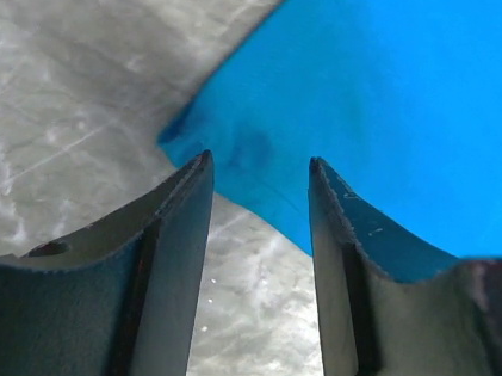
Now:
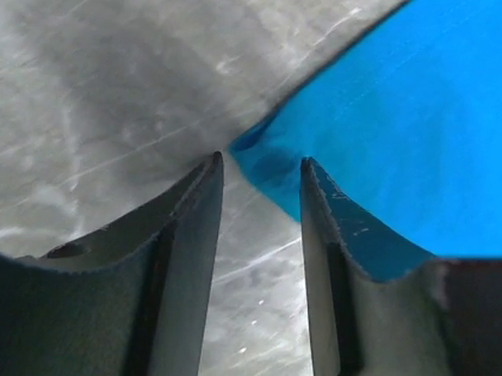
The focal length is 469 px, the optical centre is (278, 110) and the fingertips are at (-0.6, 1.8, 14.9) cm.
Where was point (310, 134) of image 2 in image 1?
[229, 119]
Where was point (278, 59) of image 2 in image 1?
[185, 51]
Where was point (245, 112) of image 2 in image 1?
[162, 105]
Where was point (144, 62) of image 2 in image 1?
[56, 69]
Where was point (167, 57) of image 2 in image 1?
[77, 62]
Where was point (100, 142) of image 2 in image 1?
[27, 147]
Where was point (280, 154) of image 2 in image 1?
[203, 140]
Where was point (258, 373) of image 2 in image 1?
[224, 348]
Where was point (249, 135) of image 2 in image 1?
[171, 126]
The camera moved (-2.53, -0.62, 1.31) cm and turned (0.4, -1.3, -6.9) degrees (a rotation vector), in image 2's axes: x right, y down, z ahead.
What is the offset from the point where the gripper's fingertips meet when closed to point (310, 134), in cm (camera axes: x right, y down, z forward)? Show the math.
Same point in image 1: (229, 119)
Lens distortion: small
Corrected for the turn = (229, 119) rotated by (-0.4, 1.3, 6.9) degrees = (239, 117)
Parallax in x = 239 - 310 = -71 px
Pixels from centre = 239 - 278 = -39 px
Depth = (focal length * move right - pixels from centre * move ahead) / parallax = (469 * (-2.53) - (-39) * 1.31) / (-71) = (-1186.57 - (-51.09)) / (-71) = -1135.48 / (-71) = 16.0 cm
Right of the camera = (x - centre x) * depth / focal length = (310 - 278) * 16.0 / 469 = 1.1 cm
Down from the camera = (y - centre y) * depth / focal length = (134 - 110) * 16.0 / 469 = 0.8 cm
From the fingertips = (right, down, depth) - fingertips = (1.1, 0.8, 16.0) - (-0.6, 1.8, 14.9) = (1.7, -1.0, 1.1) cm
Between the fingers? maybe
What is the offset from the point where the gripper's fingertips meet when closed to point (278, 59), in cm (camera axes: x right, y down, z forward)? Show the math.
Same point in image 1: (185, 51)
Lens distortion: small
Corrected for the turn = (185, 51) rotated by (-0.4, 1.3, 6.9) degrees = (204, 44)
Parallax in x = 204 - 278 = -74 px
Pixels from centre = 204 - 278 = -74 px
Depth = (focal length * move right - pixels from centre * move ahead) / parallax = (469 * (-2.53) - (-74) * 1.31) / (-74) = (-1186.57 - (-96.94)) / (-74) = -1089.63 / (-74) = 14.7 cm
Right of the camera = (x - centre x) * depth / focal length = (278 - 278) * 14.7 / 469 = 0.0 cm
Down from the camera = (y - centre y) * depth / focal length = (59 - 110) * 14.7 / 469 = -1.6 cm
From the fingertips = (right, down, depth) - fingertips = (0.0, -1.6, 14.7) - (-0.6, 1.8, 14.9) = (0.6, -3.4, -0.2) cm
Between the fingers? no
